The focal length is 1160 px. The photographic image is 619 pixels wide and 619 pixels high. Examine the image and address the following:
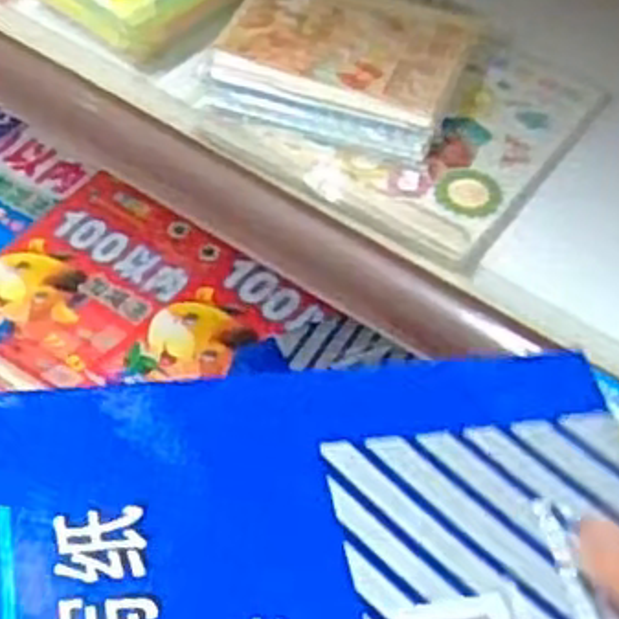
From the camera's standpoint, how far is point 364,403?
335 millimetres

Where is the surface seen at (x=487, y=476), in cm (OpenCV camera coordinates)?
(4.9, 4.6, 32.5)

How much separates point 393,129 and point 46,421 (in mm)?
286

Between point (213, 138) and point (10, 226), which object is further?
point (10, 226)

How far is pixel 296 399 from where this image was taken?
0.330 meters

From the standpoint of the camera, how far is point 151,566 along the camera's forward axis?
0.958 feet

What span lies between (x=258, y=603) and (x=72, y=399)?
7.8 centimetres

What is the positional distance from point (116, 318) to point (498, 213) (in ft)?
1.118

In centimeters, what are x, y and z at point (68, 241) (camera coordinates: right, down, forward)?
(-17.6, -5.0, 84.1)

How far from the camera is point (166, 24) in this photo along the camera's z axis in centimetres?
59.6

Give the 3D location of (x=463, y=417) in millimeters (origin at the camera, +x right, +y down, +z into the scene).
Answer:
(44, 31, 337)

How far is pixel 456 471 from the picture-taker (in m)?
0.325

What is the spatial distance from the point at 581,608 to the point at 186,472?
0.353 feet

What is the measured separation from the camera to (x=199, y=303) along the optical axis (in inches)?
31.26

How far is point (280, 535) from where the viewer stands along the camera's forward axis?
0.303m

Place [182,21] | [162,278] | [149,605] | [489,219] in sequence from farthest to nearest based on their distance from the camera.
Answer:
[162,278] > [182,21] > [489,219] > [149,605]

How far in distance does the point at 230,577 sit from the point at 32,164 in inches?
26.38

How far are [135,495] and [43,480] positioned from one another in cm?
2.4

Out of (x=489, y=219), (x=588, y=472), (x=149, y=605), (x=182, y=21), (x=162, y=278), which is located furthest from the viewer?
(x=162, y=278)

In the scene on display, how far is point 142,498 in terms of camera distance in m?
0.303

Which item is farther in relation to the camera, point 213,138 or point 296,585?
point 213,138

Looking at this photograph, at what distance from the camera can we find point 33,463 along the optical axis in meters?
0.305
